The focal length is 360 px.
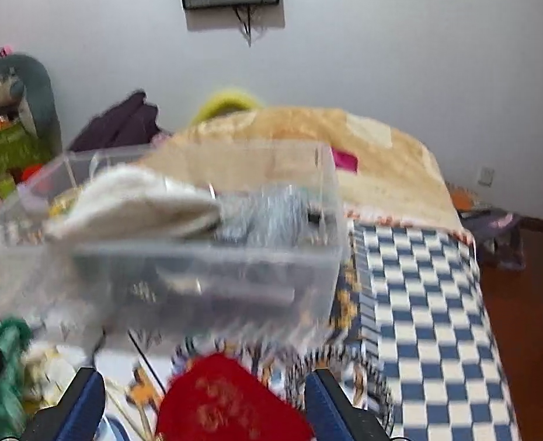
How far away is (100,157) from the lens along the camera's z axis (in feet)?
1.034

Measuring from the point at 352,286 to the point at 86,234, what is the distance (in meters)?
0.184

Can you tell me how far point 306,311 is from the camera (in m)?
0.188

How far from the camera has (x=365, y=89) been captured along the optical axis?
1.513 meters

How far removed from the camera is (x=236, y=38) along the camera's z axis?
1443mm

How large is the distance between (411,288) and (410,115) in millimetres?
1500

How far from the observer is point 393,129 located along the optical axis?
0.877m

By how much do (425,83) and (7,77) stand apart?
197.7 centimetres

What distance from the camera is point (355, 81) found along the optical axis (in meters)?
1.498

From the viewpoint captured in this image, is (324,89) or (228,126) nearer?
(228,126)

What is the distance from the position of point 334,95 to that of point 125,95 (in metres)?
0.966

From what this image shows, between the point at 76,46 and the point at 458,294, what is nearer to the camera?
the point at 458,294

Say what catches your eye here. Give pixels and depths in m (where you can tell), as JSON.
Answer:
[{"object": "red velvet pouch", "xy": [233, 425], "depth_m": 0.146}, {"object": "beaded bracelet", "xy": [341, 373]}, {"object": "peach blanket", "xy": [376, 151], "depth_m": 0.806}]

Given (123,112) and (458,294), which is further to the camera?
(123,112)

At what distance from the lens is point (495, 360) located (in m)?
0.196

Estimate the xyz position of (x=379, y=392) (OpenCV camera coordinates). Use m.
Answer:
(0.065, 0.093, 0.182)

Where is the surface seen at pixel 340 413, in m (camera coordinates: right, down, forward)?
(0.020, 0.049, 0.084)

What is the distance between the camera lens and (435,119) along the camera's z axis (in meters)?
1.537
